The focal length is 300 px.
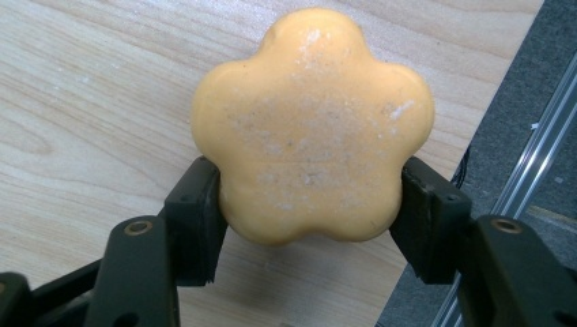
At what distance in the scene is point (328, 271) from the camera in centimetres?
12.7

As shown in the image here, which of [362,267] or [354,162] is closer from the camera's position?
[354,162]

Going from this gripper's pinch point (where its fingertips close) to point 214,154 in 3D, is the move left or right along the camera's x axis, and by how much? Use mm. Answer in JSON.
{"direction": "left", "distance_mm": 28}

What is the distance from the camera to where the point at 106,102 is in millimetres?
109

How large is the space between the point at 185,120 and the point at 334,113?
63 mm

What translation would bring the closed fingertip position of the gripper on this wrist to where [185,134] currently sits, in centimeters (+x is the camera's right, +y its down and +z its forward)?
(-4.8, -1.8, 0.0)

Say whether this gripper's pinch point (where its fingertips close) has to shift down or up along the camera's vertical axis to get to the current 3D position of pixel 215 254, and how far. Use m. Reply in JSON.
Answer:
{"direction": "down", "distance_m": 0.018}

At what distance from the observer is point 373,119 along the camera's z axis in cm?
7.3

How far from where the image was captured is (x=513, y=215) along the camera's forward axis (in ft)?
2.743

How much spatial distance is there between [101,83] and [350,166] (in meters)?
0.095

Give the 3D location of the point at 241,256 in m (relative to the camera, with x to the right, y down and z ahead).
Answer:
(-0.019, 0.039, 0.123)

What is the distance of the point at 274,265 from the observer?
4.90 inches

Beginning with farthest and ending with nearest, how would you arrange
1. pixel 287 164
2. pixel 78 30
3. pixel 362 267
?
pixel 362 267, pixel 78 30, pixel 287 164

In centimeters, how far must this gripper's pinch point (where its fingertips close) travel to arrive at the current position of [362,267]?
4.8

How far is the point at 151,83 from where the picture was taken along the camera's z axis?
108 mm

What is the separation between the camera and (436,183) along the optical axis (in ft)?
0.250

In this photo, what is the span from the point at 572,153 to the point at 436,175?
103.8cm

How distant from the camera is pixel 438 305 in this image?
87.4 centimetres

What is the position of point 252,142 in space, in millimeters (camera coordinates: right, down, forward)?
(-9, -5, 74)

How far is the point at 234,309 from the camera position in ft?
0.417

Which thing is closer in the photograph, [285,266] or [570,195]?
[285,266]

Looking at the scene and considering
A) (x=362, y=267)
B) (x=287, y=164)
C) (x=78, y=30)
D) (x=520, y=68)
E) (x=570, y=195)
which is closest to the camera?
(x=287, y=164)

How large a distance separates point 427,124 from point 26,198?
14.5 centimetres

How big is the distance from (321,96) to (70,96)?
0.314ft

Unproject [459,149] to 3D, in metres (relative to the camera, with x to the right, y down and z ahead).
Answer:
(0.070, -0.006, 0.120)

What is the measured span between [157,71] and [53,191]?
6.2 centimetres

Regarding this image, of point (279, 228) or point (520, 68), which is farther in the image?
point (520, 68)
